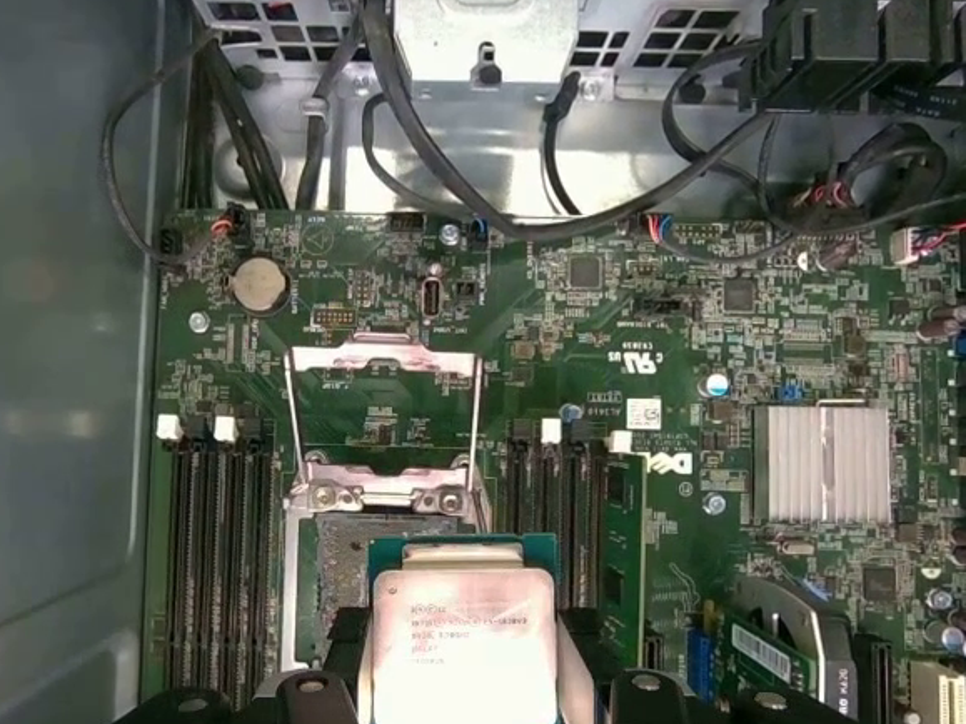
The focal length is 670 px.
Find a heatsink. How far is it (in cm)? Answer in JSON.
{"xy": [823, 459], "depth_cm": 23.4}
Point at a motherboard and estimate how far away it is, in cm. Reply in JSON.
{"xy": [711, 426], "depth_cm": 24.6}
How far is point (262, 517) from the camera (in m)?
0.245
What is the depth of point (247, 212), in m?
0.253
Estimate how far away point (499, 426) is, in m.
0.247
